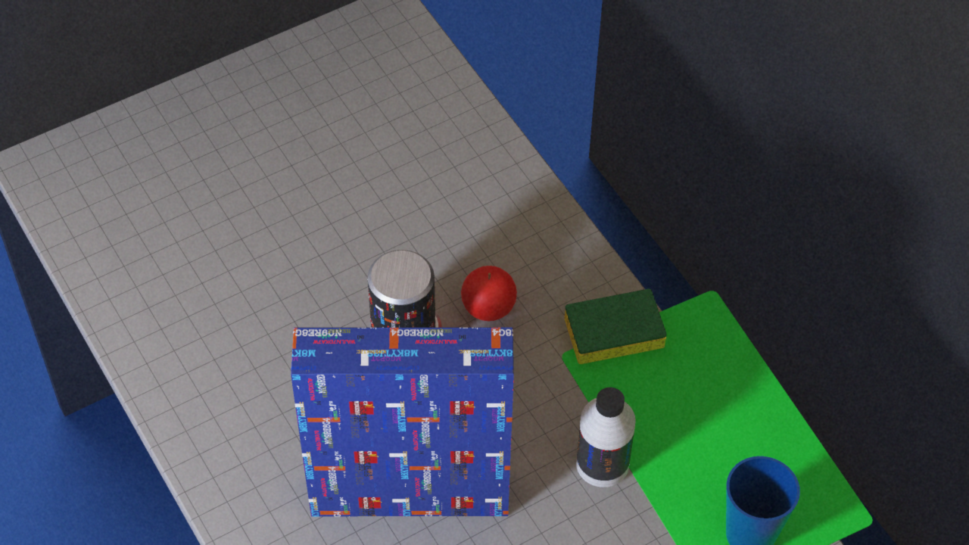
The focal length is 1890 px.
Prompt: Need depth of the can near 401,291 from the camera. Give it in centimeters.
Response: around 208 cm

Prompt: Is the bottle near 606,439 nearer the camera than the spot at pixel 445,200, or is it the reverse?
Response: the bottle near 606,439

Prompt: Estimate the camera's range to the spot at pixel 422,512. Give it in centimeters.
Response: around 207 cm

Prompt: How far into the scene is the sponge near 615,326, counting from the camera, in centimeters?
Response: around 219 cm

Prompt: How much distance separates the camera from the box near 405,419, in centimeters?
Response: around 191 cm

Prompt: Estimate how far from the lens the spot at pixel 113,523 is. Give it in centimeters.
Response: around 277 cm

